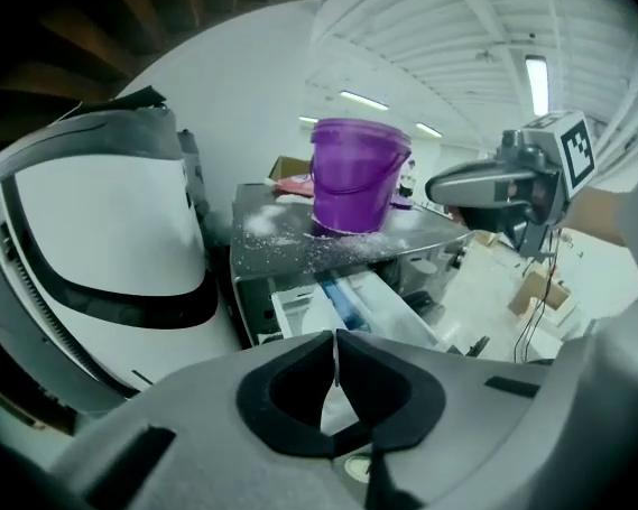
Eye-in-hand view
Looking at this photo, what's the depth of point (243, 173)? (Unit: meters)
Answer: roughly 1.275 m
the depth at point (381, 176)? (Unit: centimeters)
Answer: roughly 21.6 cm
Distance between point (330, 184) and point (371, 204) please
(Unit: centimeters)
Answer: roughly 7.0 cm
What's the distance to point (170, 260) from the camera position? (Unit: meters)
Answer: roughly 0.283 m
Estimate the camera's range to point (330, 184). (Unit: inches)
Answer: roughly 9.4 in
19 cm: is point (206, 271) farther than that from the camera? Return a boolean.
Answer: true
